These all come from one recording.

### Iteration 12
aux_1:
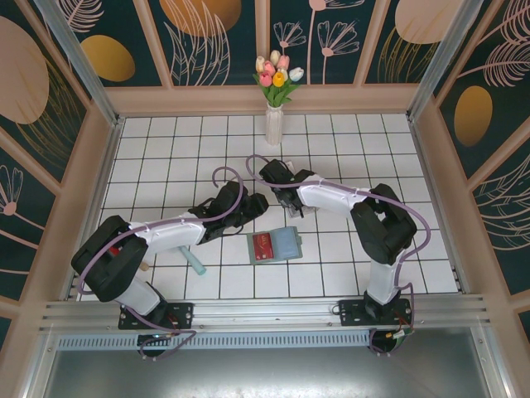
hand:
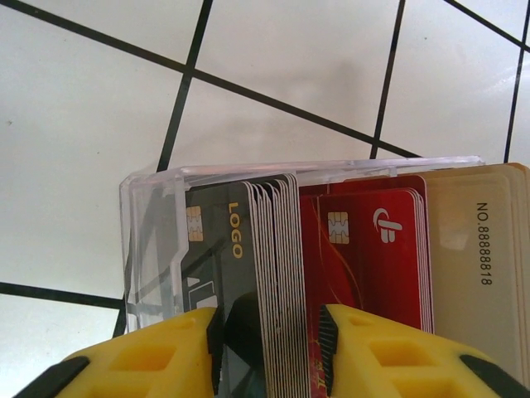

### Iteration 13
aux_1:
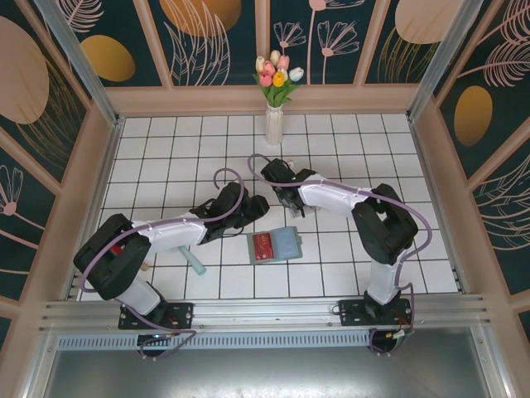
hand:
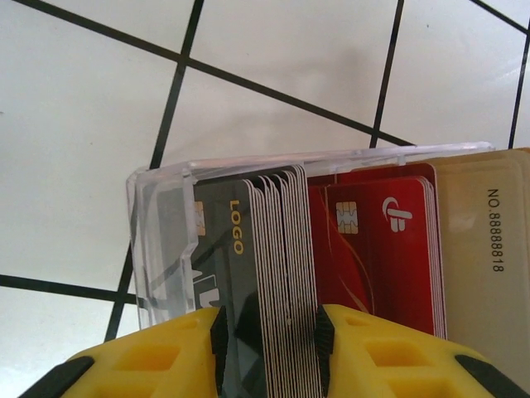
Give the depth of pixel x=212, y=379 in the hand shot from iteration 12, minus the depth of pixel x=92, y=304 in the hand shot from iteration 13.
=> -44 millimetres.

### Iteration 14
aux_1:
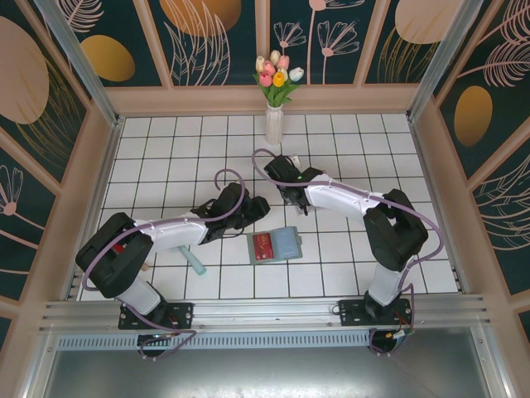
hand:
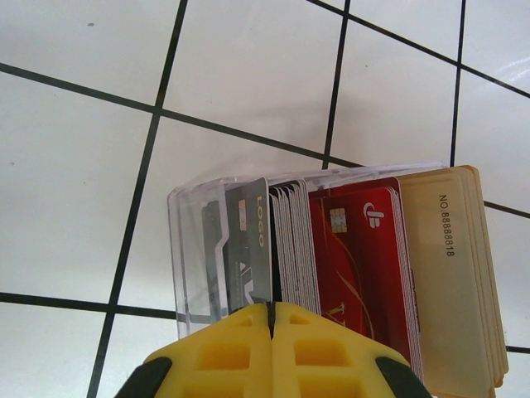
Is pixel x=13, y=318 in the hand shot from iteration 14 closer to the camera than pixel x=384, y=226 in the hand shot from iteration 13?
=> No.
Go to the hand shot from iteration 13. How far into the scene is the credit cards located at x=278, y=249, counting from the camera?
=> 90 millimetres.
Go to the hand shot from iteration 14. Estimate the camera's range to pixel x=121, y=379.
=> 151 millimetres.
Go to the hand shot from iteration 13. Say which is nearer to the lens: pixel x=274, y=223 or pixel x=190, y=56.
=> Pixel x=274, y=223.
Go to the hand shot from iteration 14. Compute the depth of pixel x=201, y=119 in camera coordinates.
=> 176 millimetres.
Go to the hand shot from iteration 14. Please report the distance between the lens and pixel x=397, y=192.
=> 132 millimetres.
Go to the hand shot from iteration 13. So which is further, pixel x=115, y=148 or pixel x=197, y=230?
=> Pixel x=115, y=148.
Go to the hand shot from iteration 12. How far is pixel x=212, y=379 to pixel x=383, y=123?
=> 148 millimetres.
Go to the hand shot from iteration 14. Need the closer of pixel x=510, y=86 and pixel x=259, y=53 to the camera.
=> Pixel x=259, y=53.
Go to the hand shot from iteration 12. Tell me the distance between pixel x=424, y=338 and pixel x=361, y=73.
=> 141 millimetres.
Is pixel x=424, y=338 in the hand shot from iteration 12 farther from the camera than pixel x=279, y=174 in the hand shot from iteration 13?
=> No.
